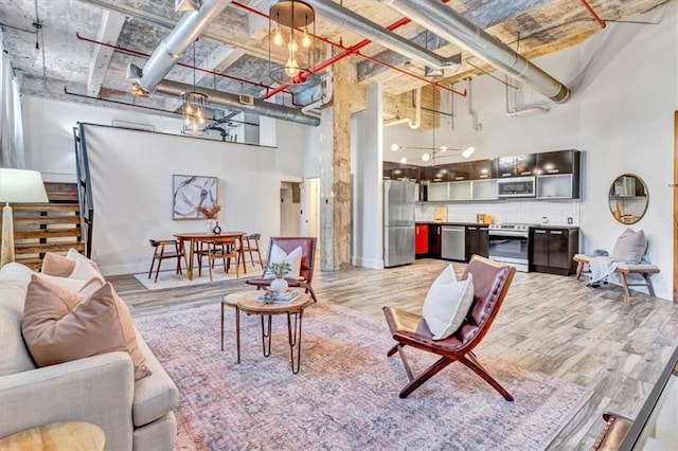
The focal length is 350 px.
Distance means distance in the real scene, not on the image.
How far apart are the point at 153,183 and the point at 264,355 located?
557 cm

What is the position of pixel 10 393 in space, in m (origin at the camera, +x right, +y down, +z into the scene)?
(-1.11, 0.57, 1.19)

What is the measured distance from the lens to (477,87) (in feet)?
26.7

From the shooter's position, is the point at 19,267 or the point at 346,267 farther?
the point at 346,267

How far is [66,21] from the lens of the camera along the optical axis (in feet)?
17.6

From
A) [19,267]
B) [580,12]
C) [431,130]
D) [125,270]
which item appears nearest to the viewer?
[19,267]

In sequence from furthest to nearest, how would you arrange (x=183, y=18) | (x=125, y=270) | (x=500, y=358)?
(x=125, y=270), (x=183, y=18), (x=500, y=358)

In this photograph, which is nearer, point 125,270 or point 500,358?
point 500,358

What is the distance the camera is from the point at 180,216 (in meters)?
7.45

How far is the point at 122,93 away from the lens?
864 centimetres

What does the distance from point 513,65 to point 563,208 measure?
3.25 metres

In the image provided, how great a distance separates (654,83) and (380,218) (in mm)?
4747

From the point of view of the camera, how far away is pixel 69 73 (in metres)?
7.43

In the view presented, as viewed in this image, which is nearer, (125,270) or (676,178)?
(676,178)

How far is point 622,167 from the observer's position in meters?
5.75

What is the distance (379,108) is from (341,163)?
1382 mm

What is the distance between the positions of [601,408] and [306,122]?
7681 mm

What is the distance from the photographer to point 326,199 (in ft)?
23.1

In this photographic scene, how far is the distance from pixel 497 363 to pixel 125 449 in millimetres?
2575

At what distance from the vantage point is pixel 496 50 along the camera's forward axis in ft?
14.7

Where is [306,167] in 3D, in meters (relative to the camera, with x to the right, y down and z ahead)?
(-0.87, -1.56, 9.46)

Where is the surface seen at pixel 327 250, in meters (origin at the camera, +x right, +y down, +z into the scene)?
(-0.22, 0.50, 6.99)

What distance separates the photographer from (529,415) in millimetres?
2121
